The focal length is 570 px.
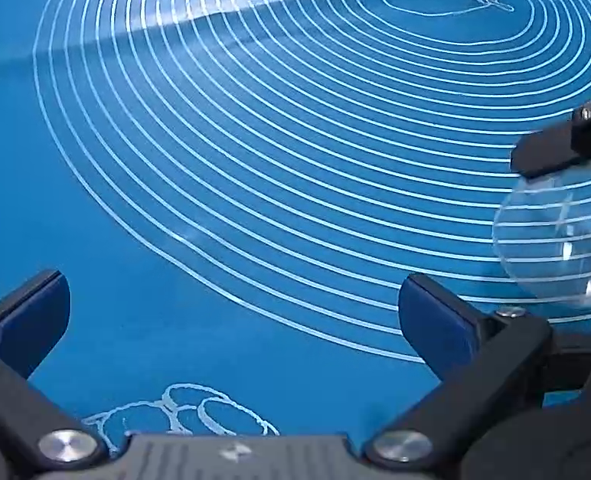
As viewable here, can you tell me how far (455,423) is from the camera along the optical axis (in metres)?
0.071

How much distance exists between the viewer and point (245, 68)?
0.298 meters

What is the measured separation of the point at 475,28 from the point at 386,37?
0.062 metres

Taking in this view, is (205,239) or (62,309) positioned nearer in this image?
(62,309)

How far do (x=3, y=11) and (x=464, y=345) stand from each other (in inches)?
14.25

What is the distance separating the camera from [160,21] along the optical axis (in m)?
0.322

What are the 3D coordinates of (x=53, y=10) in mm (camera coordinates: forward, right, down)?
(330, -159, -148)

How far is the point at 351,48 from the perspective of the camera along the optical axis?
0.314 m

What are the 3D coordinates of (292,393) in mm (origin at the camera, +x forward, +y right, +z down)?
(194, 0, 54)

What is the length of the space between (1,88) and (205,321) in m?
0.188

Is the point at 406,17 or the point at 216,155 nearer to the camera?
the point at 216,155

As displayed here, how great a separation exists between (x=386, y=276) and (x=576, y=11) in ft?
0.921

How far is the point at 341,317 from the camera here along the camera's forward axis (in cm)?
21.3

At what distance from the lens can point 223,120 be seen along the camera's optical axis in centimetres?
27.3

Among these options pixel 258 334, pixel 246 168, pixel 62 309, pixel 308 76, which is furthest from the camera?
pixel 308 76

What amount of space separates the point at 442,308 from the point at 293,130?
0.166m

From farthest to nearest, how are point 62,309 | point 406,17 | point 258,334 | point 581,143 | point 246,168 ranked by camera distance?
1. point 406,17
2. point 246,168
3. point 258,334
4. point 581,143
5. point 62,309

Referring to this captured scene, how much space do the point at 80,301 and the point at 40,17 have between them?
8.63 inches

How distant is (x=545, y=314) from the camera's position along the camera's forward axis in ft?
0.702

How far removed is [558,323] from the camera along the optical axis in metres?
0.212

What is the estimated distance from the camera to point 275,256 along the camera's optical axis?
0.228 meters

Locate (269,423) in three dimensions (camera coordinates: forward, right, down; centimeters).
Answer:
(18.7, -0.8, 6.3)
